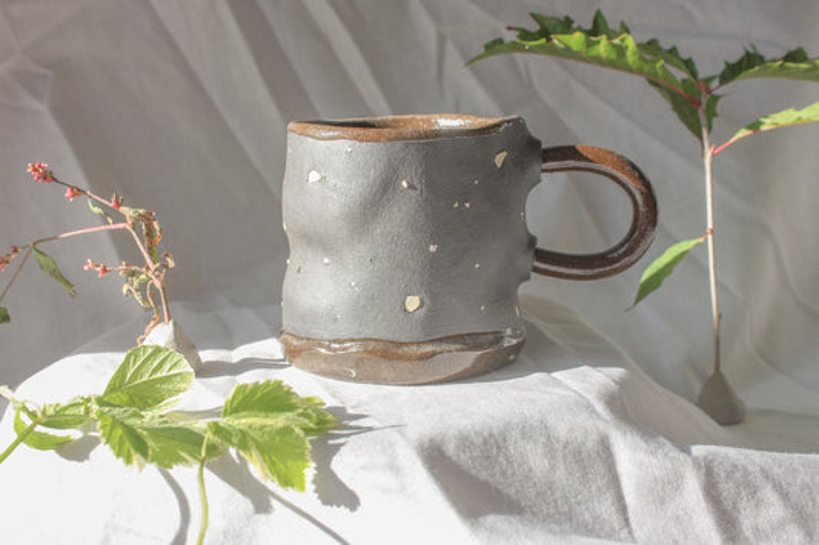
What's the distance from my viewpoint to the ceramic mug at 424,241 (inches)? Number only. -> 18.3
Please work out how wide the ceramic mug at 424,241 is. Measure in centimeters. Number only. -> 9.2
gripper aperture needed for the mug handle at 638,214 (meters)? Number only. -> 0.046
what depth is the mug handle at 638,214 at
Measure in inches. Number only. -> 20.0
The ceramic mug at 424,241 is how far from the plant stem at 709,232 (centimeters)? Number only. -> 15.2
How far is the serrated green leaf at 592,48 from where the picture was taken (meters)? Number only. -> 0.513
